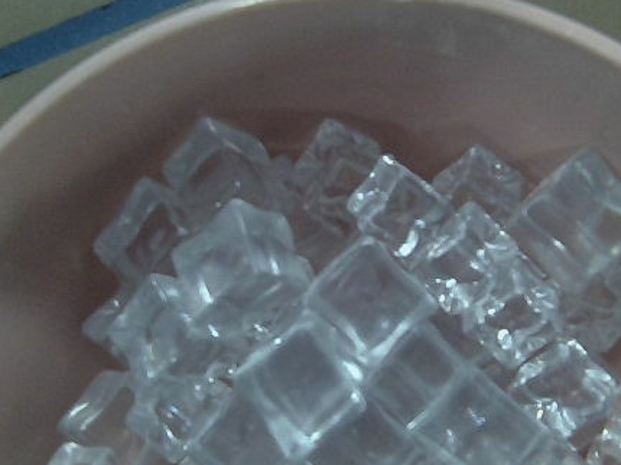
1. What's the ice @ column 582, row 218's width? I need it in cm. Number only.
2.6
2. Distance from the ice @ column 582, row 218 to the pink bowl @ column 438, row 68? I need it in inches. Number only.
2.0
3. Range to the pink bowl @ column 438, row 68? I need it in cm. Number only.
14.7
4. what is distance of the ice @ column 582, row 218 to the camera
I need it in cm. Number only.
15.9
